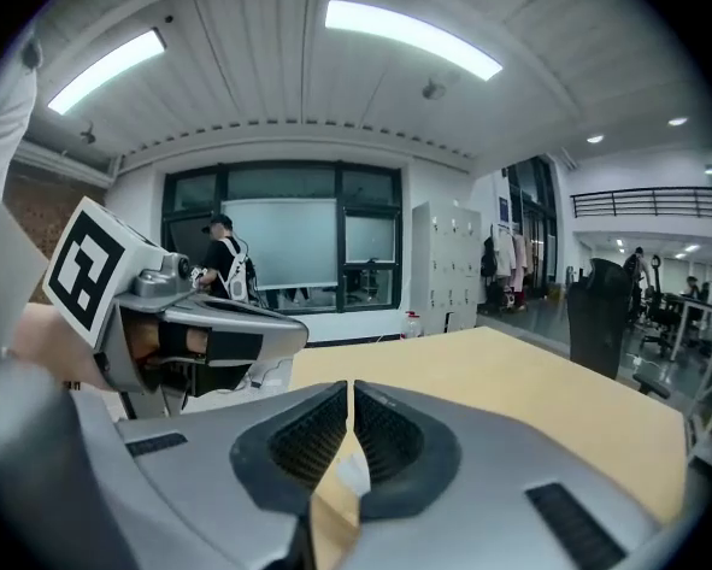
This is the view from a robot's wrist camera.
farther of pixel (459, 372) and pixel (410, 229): pixel (410, 229)
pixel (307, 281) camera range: 2.50 m
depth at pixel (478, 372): 0.50 m
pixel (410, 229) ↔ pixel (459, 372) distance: 2.17 m
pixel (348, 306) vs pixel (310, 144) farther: pixel (348, 306)
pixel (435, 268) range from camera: 2.05 m
